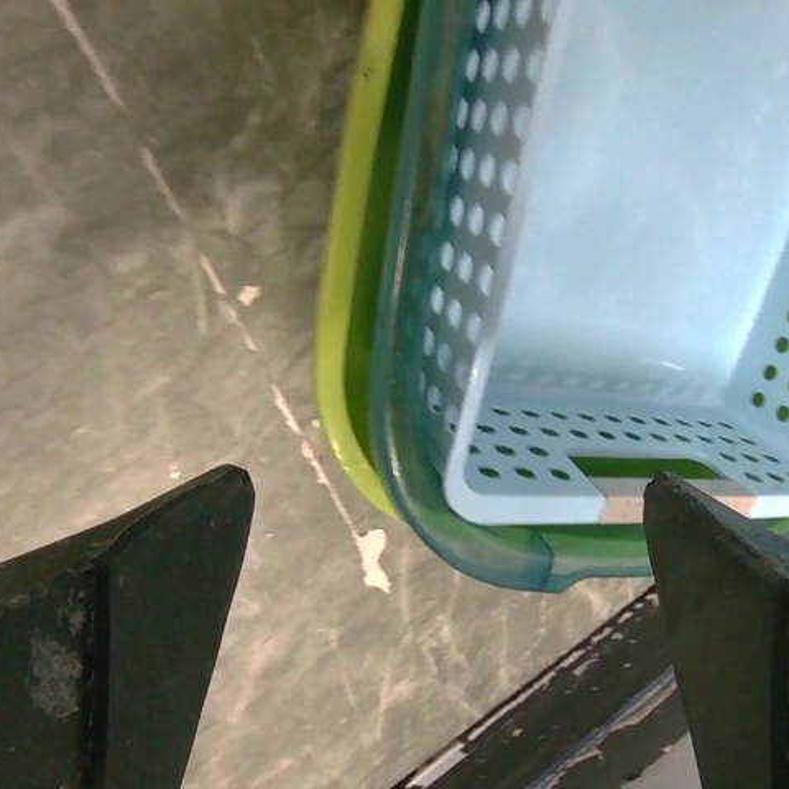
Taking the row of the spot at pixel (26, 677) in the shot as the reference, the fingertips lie above it.
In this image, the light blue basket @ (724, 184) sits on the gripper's right.
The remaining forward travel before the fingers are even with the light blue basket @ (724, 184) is 0.195 meters.
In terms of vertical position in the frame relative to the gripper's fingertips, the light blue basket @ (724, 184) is further up.
